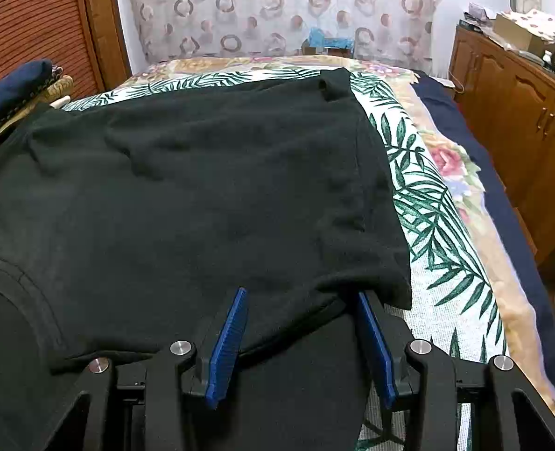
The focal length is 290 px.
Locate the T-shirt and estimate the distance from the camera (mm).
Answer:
[190,191], 173 mm

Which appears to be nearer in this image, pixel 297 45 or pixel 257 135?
pixel 257 135

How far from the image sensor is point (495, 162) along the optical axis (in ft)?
3.66

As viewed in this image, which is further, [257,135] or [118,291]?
[257,135]

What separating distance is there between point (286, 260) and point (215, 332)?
5.5cm

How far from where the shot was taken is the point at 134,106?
26.2cm

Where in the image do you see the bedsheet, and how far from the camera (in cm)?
(438,229), 14.9 cm

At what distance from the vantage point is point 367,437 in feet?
0.28

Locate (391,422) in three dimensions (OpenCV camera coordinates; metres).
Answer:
(0.043, 0.078, 0.089)

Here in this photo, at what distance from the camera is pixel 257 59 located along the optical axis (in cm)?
118.7

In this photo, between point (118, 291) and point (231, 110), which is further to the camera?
point (231, 110)

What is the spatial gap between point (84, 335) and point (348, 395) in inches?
4.69

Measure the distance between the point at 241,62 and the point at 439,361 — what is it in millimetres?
1361

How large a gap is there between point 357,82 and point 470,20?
1.77 m

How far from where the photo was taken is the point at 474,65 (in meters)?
1.21

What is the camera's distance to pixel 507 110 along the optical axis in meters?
0.96

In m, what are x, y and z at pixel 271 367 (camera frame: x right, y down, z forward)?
(-0.003, 0.053, 0.102)

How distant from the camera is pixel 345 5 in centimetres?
140.7

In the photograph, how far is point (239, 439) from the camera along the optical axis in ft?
0.27
